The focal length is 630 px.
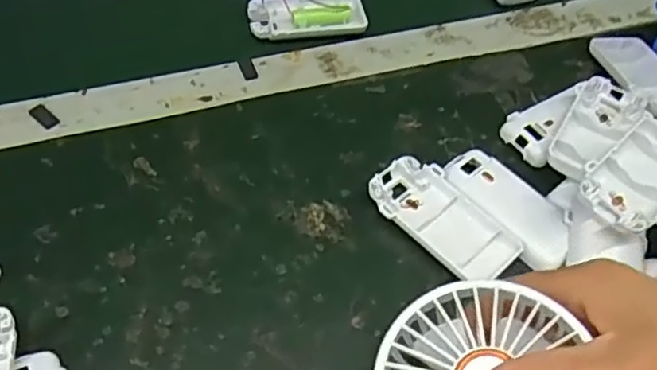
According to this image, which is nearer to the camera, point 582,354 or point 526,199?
point 582,354

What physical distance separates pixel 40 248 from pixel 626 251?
1.123 feet

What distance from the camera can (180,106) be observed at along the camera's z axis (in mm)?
445

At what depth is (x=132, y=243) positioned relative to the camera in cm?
37.5

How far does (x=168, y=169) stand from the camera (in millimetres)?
410

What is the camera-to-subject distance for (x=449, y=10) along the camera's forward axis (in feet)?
2.458

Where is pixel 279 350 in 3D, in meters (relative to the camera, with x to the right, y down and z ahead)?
(-0.026, 0.089, 0.340)

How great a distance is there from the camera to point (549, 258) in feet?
1.238

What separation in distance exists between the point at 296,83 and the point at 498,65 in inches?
6.41

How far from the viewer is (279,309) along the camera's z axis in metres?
0.355

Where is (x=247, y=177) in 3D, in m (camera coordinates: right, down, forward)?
(-0.053, -0.005, 0.411)

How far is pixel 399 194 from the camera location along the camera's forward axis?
1.361ft

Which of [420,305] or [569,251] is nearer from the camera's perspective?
[420,305]

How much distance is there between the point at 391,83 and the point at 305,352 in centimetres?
22.1

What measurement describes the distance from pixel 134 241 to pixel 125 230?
10 mm

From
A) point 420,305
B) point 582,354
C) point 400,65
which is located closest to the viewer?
point 582,354

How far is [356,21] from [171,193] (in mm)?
230

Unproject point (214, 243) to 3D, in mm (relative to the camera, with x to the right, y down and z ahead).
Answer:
(-69, 35, 379)

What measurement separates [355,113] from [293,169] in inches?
2.71

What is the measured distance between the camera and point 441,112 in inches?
18.33

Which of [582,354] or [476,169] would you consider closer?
[582,354]

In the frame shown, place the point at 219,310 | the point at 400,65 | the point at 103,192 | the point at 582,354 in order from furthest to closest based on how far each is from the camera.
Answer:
the point at 400,65
the point at 103,192
the point at 219,310
the point at 582,354

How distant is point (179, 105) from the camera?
1.462ft
